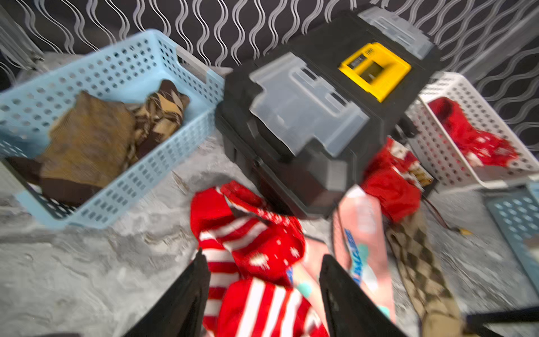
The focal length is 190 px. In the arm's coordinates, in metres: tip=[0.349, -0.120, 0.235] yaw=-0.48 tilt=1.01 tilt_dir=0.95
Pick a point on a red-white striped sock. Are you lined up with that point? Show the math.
Red-white striped sock: at (262, 306)
Where the gripper would land if it went straight down: (236, 274)
Gap right in the picture ≈ 0.029 m
Gap up in the picture ≈ -0.031 m
Picture right, in the arm's axes = (cos(yaw), sin(yaw)) = (cos(-0.48), sin(-0.48)) = (0.887, -0.462)
Picture up, in the arm's axes = (-sin(yaw), cos(yaw)) = (0.462, 0.887)
Move = gap right × picture right + gap up × picture up = 0.029 × (0.887, -0.462) + (-0.031) × (0.462, 0.887) = (0.011, -0.041) m
Target = tip + move = (0.349, -0.120) + (0.011, -0.041) = (0.360, -0.161) m
Length of the move = √(0.011² + (-0.041)²) = 0.042 m
Lined up (within 0.02 m)? 0.042 ≥ 0.02, so no
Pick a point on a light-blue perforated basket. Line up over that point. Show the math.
Light-blue perforated basket: at (116, 66)
Where the gripper would land if it went straight down: (236, 274)
Gap right in the picture ≈ -0.247 m
Gap up in the picture ≈ 0.314 m
Picture right, in the arm's axes = (cos(yaw), sin(yaw)) = (cos(-0.48), sin(-0.48)) = (0.887, -0.462)
Picture up, in the arm's axes = (-sin(yaw), cos(yaw)) = (0.462, 0.887)
Move = gap right × picture right + gap up × picture up = -0.247 × (0.887, -0.462) + 0.314 × (0.462, 0.887) = (-0.074, 0.393) m
Target = tip + move = (0.349, -0.120) + (-0.074, 0.393) = (0.275, 0.273) m
Length of the move = √((-0.074)² + 0.393²) = 0.400 m
Lined up to begin with (within 0.02 m)? 0.400 ≥ 0.02, so no
